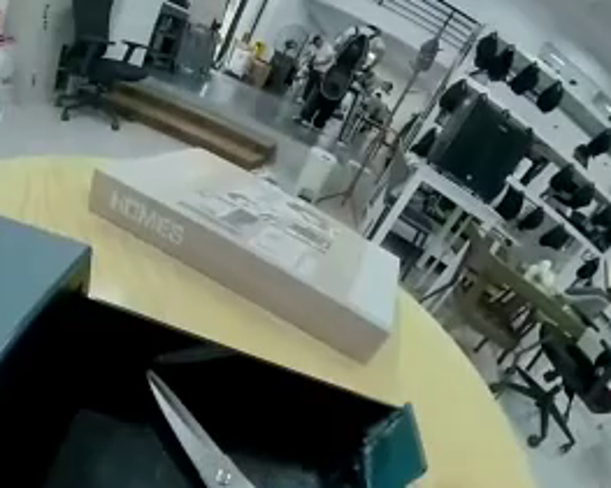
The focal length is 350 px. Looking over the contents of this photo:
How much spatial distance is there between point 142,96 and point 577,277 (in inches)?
159.18

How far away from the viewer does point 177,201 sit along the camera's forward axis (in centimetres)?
27.5

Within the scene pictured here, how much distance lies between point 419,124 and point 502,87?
0.676 meters

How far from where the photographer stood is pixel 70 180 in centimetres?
30.9

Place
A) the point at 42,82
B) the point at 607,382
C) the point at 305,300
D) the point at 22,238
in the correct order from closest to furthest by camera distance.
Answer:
the point at 22,238
the point at 305,300
the point at 607,382
the point at 42,82

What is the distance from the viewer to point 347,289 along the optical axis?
0.894ft

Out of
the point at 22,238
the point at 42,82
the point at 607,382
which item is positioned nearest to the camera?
the point at 22,238

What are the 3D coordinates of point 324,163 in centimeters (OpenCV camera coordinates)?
(14.1, -61.9, 276.7)

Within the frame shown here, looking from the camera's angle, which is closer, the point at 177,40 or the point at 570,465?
the point at 570,465

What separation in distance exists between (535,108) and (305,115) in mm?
2629

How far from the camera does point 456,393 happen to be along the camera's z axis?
0.937 feet

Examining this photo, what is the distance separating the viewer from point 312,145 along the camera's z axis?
148.49 inches

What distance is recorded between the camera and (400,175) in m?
2.234

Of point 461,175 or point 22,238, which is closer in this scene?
point 22,238

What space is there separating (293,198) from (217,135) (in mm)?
2807

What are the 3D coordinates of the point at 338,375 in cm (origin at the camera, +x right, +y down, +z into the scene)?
(2.4, 9.3, 23.7)

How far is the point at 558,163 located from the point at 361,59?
2.434 metres

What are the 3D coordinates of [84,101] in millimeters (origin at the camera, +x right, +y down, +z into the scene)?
(-1707, -1210, 2562)

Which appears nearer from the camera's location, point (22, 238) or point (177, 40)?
point (22, 238)

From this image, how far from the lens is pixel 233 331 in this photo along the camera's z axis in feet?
0.756

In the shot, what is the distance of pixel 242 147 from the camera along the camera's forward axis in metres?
2.978

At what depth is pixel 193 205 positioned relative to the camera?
280 mm

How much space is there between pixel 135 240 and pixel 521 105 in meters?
2.968
